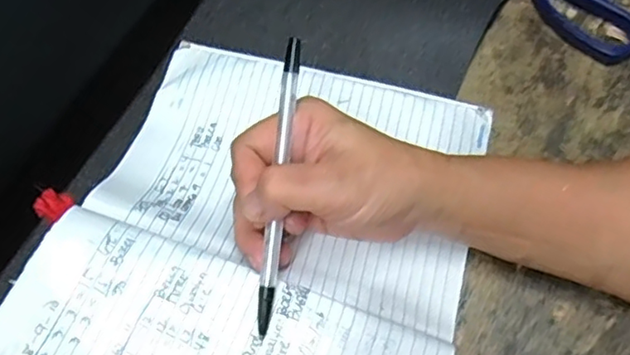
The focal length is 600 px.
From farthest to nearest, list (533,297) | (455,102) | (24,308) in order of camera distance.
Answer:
(455,102) → (533,297) → (24,308)

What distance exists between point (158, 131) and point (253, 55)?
76 mm

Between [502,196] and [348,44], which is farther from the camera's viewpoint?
[348,44]

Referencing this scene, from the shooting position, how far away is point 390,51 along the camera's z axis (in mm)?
365

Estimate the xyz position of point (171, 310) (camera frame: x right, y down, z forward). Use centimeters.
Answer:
(-6.6, 6.1, 27.8)

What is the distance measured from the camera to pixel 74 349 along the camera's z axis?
0.854ft

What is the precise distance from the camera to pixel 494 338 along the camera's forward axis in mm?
311

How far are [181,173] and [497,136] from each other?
0.19 m

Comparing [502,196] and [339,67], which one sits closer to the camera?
[502,196]

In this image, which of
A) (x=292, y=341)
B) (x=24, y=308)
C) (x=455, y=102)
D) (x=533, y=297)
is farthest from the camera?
(x=455, y=102)

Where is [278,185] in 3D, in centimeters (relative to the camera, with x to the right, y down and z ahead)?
(-1.5, 0.3, 25.8)

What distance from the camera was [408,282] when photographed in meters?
0.32

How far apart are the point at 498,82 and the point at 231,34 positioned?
16.9 cm

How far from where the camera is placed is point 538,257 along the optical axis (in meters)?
0.30

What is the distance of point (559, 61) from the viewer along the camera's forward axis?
376mm

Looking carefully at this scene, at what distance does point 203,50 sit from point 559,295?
252mm

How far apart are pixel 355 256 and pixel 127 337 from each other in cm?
12.2

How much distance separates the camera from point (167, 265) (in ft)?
0.93

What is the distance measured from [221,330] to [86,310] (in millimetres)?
61

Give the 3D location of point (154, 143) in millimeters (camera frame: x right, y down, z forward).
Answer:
(-93, -19, 349)

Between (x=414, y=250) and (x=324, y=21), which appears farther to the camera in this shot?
(x=324, y=21)

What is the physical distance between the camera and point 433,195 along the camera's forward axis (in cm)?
28.6

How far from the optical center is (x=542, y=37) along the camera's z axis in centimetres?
38.3
